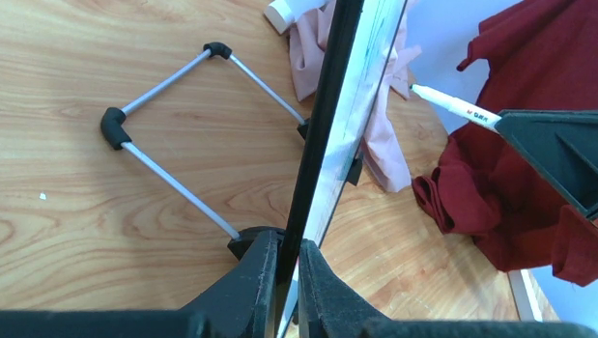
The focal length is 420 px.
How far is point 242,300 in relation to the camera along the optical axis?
3.30 inches

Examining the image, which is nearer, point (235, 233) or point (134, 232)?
point (134, 232)

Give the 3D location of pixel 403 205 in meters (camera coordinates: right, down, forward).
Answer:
(0.118, 0.041, 0.474)

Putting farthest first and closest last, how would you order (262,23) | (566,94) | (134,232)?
(566,94) > (262,23) > (134,232)

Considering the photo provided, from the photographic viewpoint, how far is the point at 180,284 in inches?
8.35

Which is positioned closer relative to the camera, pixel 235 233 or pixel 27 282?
pixel 27 282

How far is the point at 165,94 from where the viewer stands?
280mm

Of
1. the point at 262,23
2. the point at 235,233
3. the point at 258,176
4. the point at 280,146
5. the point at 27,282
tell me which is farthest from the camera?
the point at 262,23

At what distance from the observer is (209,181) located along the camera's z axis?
0.267 meters

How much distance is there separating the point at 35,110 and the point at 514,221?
2.125ft

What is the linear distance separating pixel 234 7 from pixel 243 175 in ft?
0.679

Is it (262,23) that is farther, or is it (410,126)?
(410,126)

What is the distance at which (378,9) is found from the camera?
0.126 meters

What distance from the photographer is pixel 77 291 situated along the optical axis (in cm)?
17.3

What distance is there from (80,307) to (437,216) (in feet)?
1.428

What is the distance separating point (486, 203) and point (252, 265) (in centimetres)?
58.6

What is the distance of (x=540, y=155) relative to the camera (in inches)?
10.77

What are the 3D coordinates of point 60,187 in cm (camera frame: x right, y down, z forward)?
(-11.2, 0.9, 19.2)

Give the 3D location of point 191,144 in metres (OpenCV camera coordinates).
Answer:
(-0.070, -0.016, 0.273)

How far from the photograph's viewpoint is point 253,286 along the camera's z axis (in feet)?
0.304

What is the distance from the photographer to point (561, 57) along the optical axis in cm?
63.0

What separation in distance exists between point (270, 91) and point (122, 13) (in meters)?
0.133

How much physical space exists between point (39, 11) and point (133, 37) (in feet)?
0.198
